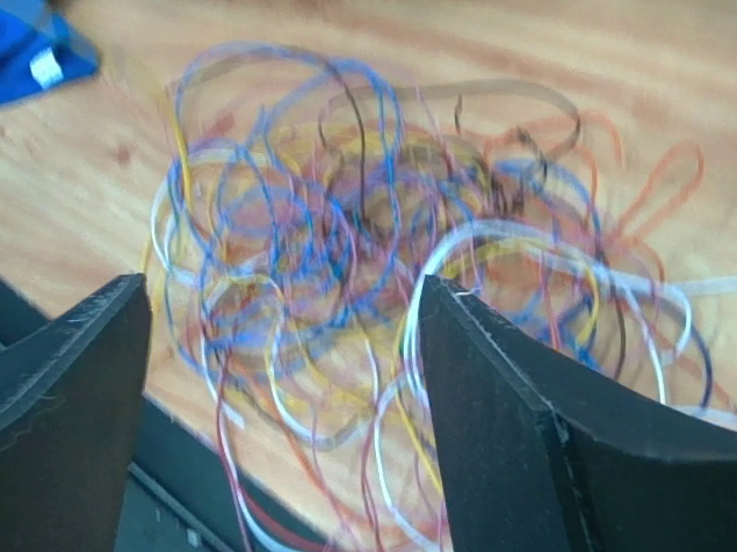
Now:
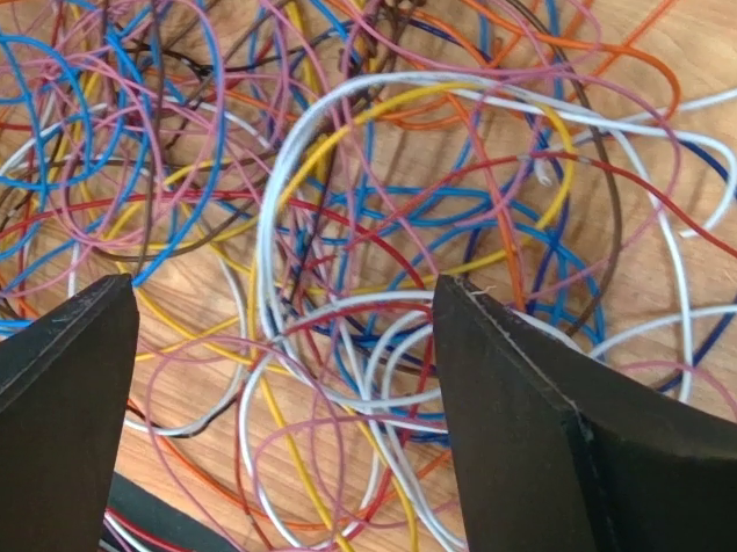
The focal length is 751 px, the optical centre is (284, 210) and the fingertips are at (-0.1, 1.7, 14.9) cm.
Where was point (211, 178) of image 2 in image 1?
[376, 296]
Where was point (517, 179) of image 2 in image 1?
[565, 314]
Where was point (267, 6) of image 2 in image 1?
[428, 198]
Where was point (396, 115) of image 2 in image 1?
[495, 267]
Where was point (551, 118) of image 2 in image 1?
[588, 274]
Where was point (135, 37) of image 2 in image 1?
[345, 206]
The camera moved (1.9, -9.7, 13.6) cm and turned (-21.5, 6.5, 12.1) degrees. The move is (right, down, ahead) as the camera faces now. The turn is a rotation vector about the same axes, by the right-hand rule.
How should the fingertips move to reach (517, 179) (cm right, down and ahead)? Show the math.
Match in image 1: (565, 314)
Lens distortion: small
Without the rotation = (565, 314) rotated by (21.5, -6.5, -12.1) degrees = (464, -22)
Disparity in y = -22 − 179 = -201 px
Pixels from centre = -22 − 210 = -232 px
Depth = (focal length × move down − pixels from centre × move ahead) ÷ disparity = (751 × (-9.7) − (-232) × 13.6) ÷ (-201) = (-7284.7 − (-3155.2)) ÷ (-201) = -4129.5 ÷ (-201) = 20.5 cm
Right of the camera = (x − centre x) × depth ÷ focal length = (517 − 284) × 20.5 ÷ 751 = 6.4 cm
Down from the camera = (y − centre y) × depth ÷ focal length = (179 − 210) × 20.5 ÷ 751 = -0.8 cm
From the fingertips = (right, down, depth) − fingertips = (6.4, -0.8, 20.5) − (-0.1, 1.7, 14.9) = (6.5, -2.5, 5.6) cm
Between the fingers? no
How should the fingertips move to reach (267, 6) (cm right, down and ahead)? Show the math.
Match in image 1: (428, 198)
Lens distortion: small
Without the rotation = (428, 198) rotated by (21.5, -6.5, -12.1) degrees = (312, -119)
Disparity in y = -119 − 6 = -125 px
Pixels from centre = -119 − 210 = -329 px
Depth = (focal length × move down − pixels from centre × move ahead) ÷ disparity = (751 × (-9.7) − (-329) × 13.6) ÷ (-125) = (-7284.7 − (-4474.4)) ÷ (-125) = -2810.3 ÷ (-125) = 22.5 cm
Right of the camera = (x − centre x) × depth ÷ focal length = (267 − 284) × 22.5 ÷ 751 = -0.5 cm
Down from the camera = (y − centre y) × depth ÷ focal length = (6 − 210) × 22.5 ÷ 751 = -6.1 cm
From the fingertips = (right, down, depth) − fingertips = (-0.5, -6.1, 22.5) − (-0.1, 1.7, 14.9) = (-0.4, -7.8, 7.6) cm
Between the fingers? no
